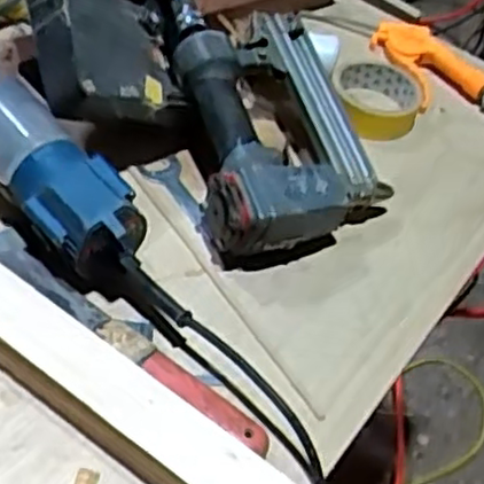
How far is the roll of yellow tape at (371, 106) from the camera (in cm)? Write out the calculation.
Endpoints: (337, 92), (420, 92)
True span ≈ 8.5 cm
Span in the image = 420 - 337 = 83 px
Focal length ≈ 800 px
Distance from the camera = focal length * true span / span in the image = 800 * 8.5 / 83 = 81.9 cm
